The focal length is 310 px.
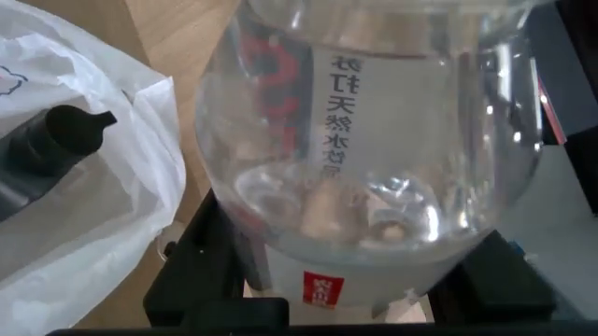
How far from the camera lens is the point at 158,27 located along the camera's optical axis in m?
0.408

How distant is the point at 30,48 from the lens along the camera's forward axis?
21.8 centimetres

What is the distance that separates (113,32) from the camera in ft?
1.350

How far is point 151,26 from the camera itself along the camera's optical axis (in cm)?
41.1

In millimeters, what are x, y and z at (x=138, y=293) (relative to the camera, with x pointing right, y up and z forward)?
(-161, -129, 306)

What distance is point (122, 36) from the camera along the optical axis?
420 millimetres

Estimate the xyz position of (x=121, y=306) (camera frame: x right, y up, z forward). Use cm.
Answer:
(-16.7, -13.3, 28.7)

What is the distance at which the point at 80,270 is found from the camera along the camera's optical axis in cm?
20.7

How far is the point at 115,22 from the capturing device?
42.0 cm

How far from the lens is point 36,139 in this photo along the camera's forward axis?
0.165 metres

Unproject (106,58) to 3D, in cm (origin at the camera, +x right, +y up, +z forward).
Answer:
(-15.2, 8.7, 24.0)

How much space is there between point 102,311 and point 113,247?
0.082 meters

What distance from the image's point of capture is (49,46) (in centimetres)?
22.1
